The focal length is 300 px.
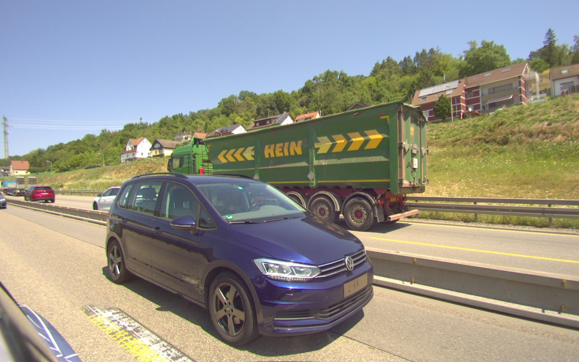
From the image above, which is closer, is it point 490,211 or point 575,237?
point 575,237

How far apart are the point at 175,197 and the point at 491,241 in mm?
7451

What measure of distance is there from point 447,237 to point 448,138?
3.12 metres

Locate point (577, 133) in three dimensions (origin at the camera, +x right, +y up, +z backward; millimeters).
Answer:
(24106, 3706, -24754)

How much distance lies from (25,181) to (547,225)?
213 feet

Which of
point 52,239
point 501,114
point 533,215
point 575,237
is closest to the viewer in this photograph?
point 575,237

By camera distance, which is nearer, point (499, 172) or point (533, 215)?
point (533, 215)

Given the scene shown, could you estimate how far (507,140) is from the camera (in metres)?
29.8

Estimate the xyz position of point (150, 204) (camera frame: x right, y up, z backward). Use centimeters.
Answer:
(-206, -37, -461)

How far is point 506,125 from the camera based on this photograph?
104 feet

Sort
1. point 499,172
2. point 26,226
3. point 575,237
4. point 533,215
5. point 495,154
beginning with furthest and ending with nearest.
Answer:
point 495,154 > point 499,172 > point 26,226 > point 533,215 > point 575,237

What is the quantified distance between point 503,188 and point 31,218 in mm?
26252

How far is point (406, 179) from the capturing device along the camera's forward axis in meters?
8.43

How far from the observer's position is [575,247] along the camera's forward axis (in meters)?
6.60

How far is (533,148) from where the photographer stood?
2616 centimetres

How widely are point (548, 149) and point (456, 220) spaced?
20.8 metres

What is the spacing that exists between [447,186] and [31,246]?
11.5m

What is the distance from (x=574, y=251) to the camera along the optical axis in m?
6.21

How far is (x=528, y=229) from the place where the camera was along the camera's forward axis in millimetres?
8903

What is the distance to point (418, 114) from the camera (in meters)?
8.21

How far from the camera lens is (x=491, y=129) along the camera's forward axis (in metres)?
32.5

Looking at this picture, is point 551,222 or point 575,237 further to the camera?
point 551,222

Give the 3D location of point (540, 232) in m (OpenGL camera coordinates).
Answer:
(7.34, -1.45, -8.64)
